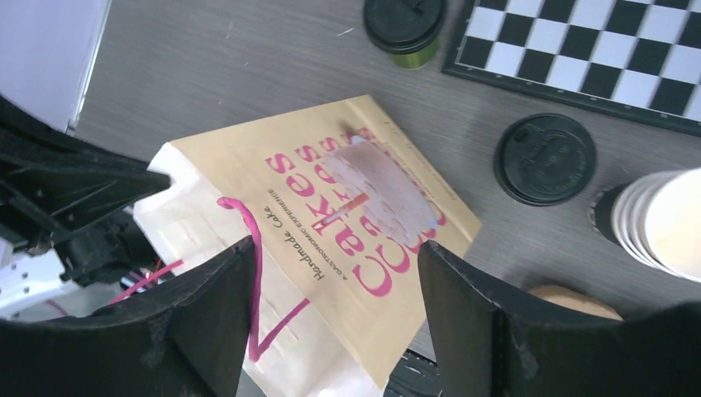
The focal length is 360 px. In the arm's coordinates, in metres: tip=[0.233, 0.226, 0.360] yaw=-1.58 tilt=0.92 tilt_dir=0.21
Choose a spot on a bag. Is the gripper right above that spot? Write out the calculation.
Bag: pixel (339, 283)
Where the gripper would land: (392, 228)
Gap right in the image: about -0.025 m
Gap up in the image: about -0.033 m
Image right, in the arm's axes = (cos(yaw), sin(yaw)) = (cos(-1.58), sin(-1.58)) = (-0.009, -1.000)
Image up, in the arm's axes = (-sin(yaw), cos(yaw)) = (1.000, -0.009)
Move = gap right * image right + gap up * image up = -0.025 * (-0.009, -1.000) + (-0.033) * (1.000, -0.009) = (-0.033, 0.025) m
New position = tip + move = (0.233, 0.226) + (-0.033, 0.025) = (0.200, 0.251) m
Length of the move = sqrt((-0.033)^2 + 0.025^2) = 0.041 m
Lined up (within 0.02 m)? 0.041 >= 0.02, so no
